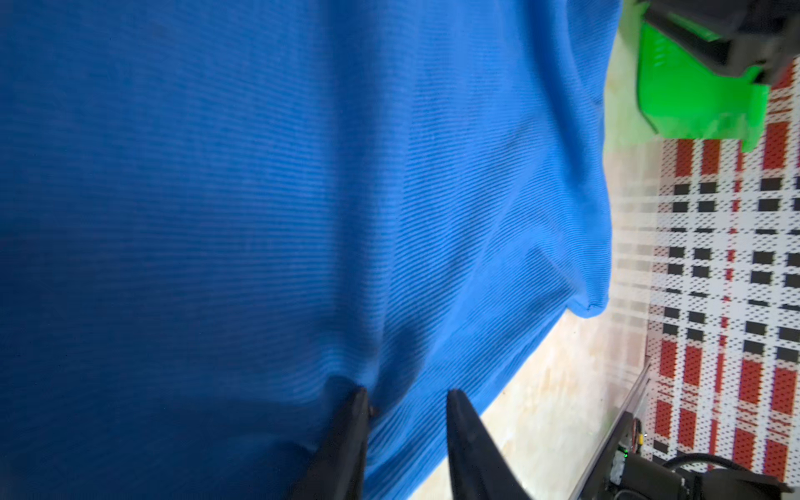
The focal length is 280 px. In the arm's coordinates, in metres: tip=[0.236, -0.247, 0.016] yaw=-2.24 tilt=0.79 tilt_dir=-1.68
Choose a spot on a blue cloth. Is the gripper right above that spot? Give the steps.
Blue cloth: pixel (304, 198)
Spot straight below the gripper: (390, 400)
Error right in the picture ≈ -0.030 m
Error up in the picture ≈ 0.064 m
Picture right, in the arm's axes = (cos(yaw), sin(yaw)) = (cos(-2.24), sin(-2.24)) = (-0.620, -0.784)
Picture up, in the arm's axes = (-sin(yaw), cos(yaw)) = (0.784, -0.620)
Move = error right × picture right + error up × picture up = -0.030 × (-0.620, -0.784) + 0.064 × (0.784, -0.620) = (0.069, -0.016) m
Target = tip + move = (0.236, -0.247) + (0.069, -0.016) = (0.305, -0.263) m
Length of the move = √(0.069² + (-0.016)²) = 0.071 m
Lined up (within 0.02 m)? 0.071 ≥ 0.02, so no
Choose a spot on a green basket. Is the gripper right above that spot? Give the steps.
Green basket: pixel (696, 105)
Spot straight below the gripper: (390, 400)
Error right in the picture ≈ 0.393 m
Error up in the picture ≈ 0.181 m
Picture right, in the arm's axes = (cos(yaw), sin(yaw)) = (cos(-2.24), sin(-2.24)) = (-0.620, -0.784)
Picture up, in the arm's axes = (-sin(yaw), cos(yaw)) = (0.784, -0.620)
Move = error right × picture right + error up × picture up = 0.393 × (-0.620, -0.784) + 0.181 × (0.784, -0.620) = (-0.102, -0.420) m
Target = tip + move = (0.236, -0.247) + (-0.102, -0.420) = (0.134, -0.667) m
Length of the move = √((-0.102)² + (-0.420)²) = 0.432 m
Lined up (within 0.02 m)? 0.432 ≥ 0.02, so no
